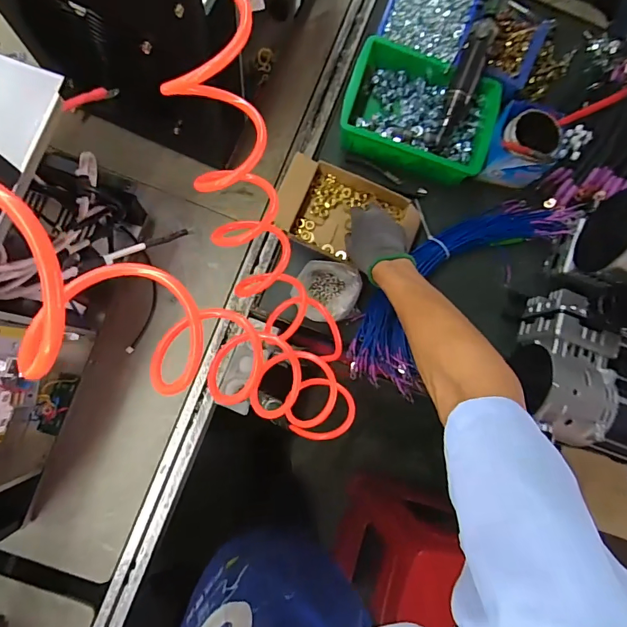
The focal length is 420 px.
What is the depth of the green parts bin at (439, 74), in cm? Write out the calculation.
Opposite edges: (347, 86), (491, 141)
Real size ≈ 27.0 cm
Size in the image = √((491 − 347)² + (141 − 86)²) = 154 px
Depth = focal length × real size ÷ size in the image = 420 × 27.0 ÷ 154 = 73.6 cm
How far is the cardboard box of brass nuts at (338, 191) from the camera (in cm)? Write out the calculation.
Opposite edges: (281, 182), (413, 241)
Real size ≈ 23.8 cm
Size in the image = √((413 − 281)² + (241 − 182)²) = 145 px
Depth = focal length × real size ÷ size in the image = 420 × 23.8 ÷ 145 = 68.9 cm
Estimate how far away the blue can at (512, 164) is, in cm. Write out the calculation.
Opposite edges: (537, 105), (507, 187)
Real size ≈ 14.6 cm
Size in the image = √((537 − 507)² + (187 − 105)²) = 87 px
Depth = focal length × real size ÷ size in the image = 420 × 14.6 ÷ 87 = 70.5 cm
